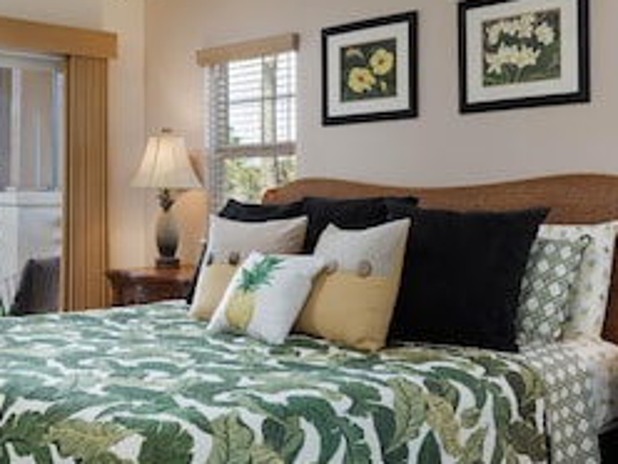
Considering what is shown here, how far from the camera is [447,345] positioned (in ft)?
9.63

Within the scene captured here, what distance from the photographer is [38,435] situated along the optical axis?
6.21 ft

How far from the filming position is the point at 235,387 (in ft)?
6.96

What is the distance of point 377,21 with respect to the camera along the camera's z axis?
4.26 m

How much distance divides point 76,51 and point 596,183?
120 inches

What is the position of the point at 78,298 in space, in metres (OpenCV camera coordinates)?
(-1.35, 0.39, 5.16)

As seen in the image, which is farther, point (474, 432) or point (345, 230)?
point (345, 230)

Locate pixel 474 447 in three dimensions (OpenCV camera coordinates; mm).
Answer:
(429, 566, 2404)

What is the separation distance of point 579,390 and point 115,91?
3.56 metres

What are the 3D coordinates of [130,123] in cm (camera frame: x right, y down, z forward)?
(-111, -67, 549)

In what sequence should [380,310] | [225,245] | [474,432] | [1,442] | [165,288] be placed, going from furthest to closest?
[165,288] → [225,245] → [380,310] → [474,432] → [1,442]

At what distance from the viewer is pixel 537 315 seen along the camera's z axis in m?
3.13

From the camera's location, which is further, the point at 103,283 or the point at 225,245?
the point at 103,283

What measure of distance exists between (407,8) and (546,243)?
4.76 ft

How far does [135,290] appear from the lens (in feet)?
15.3

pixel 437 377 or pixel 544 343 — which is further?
pixel 544 343

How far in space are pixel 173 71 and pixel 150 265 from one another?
1176 mm

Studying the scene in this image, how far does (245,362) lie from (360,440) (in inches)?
20.6

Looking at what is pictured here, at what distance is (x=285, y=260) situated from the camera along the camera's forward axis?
3051mm

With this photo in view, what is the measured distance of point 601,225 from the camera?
3326 millimetres

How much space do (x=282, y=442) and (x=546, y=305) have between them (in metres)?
1.51

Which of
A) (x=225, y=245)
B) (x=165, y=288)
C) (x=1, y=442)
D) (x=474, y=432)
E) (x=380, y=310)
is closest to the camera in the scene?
(x=1, y=442)

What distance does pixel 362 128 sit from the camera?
4.36 m
